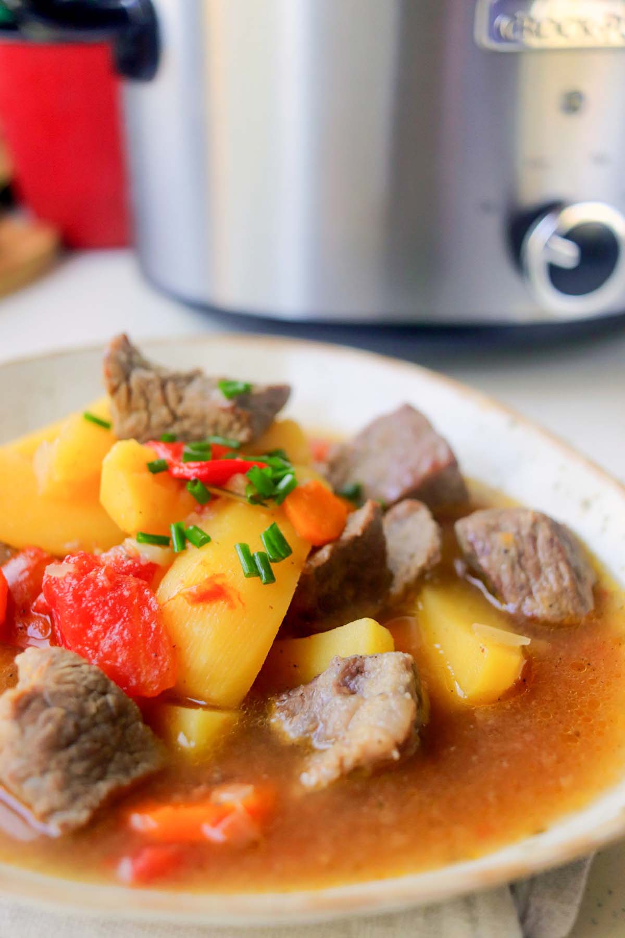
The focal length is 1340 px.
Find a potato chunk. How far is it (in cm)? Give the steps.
Location: (226, 604)
Endpoints: (205, 702), (248, 505)
Apparent size = √((248 - 205)² + (702 - 505)²) = 202 px
Physical size ≈ 5.1 cm
Distance from the camera = focal length · physical size / apparent size = 1340 · 5.1 / 202 = 33.8 cm
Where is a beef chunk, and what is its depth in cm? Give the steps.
Location: (181, 400)
Endpoints: (106, 385), (273, 417)
Apparent size = √((273 - 106)² + (417 - 385)²) = 170 px
Physical size ≈ 4.9 cm
Distance from the camera = focal length · physical size / apparent size = 1340 · 4.9 / 170 = 38.6 cm
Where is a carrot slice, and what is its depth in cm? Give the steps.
Location: (208, 818)
Endpoints: (133, 827), (272, 806)
Apparent size = √((272 - 133)² + (827 - 806)²) = 141 px
Physical size ≈ 3.1 cm
Distance from the camera = focal length · physical size / apparent size = 1340 · 3.1 / 141 = 29.5 cm
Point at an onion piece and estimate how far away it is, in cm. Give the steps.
Location: (499, 635)
Endpoints: (471, 627), (528, 643)
Apparent size = √((528 - 471)² + (643 - 627)²) = 59 px
Physical size ≈ 1.6 cm
Distance from the camera = focal length · physical size / apparent size = 1340 · 1.6 / 59 = 36.3 cm
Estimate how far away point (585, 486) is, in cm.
39.2
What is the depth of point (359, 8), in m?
0.413
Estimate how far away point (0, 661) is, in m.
0.343
